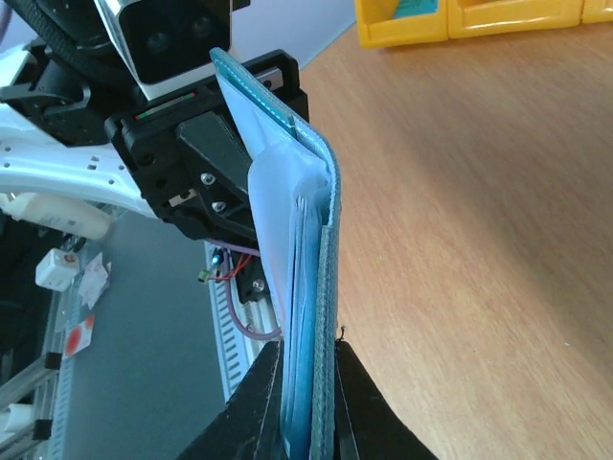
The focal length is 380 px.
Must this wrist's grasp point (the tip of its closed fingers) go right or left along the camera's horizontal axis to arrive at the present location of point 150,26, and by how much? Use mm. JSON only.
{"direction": "left", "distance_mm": 54}

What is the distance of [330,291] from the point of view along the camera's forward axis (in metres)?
0.078

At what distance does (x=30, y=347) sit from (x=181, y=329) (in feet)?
10.413

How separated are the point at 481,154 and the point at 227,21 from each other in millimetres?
294

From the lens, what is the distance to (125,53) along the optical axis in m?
0.141

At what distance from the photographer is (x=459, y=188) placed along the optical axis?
1.181ft

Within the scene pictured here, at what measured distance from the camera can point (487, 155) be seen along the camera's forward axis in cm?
35.6

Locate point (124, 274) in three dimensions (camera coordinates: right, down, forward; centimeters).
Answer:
(-31.7, 8.3, 66.0)

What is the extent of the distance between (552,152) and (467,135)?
79 millimetres

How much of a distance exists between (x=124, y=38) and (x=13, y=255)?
15.256 feet

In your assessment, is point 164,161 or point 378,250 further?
point 378,250

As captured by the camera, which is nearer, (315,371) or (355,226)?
(315,371)

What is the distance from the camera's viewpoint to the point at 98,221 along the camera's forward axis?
73.9 centimetres

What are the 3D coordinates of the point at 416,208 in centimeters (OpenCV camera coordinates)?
(11.3, -1.9, 37.9)

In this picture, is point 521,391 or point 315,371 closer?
point 315,371

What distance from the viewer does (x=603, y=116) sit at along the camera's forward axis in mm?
309

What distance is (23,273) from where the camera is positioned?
352.5cm

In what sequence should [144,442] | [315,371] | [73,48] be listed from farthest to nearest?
[144,442] > [73,48] > [315,371]

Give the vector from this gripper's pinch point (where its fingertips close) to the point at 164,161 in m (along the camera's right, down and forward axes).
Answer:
(-0.067, -0.065, 0.083)

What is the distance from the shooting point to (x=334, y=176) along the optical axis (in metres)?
0.089

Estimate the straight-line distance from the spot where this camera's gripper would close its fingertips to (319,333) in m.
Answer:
0.026

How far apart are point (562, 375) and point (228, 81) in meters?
0.287

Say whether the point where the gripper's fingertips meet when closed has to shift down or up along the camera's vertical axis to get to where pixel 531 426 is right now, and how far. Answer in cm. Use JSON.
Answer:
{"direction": "down", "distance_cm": 10.5}

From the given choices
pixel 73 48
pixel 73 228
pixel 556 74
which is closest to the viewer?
pixel 73 48

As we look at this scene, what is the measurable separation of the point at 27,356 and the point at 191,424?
10.522ft

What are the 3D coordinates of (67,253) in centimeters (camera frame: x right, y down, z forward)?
(-49.2, 5.5, 77.7)

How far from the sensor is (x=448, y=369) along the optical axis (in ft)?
0.996
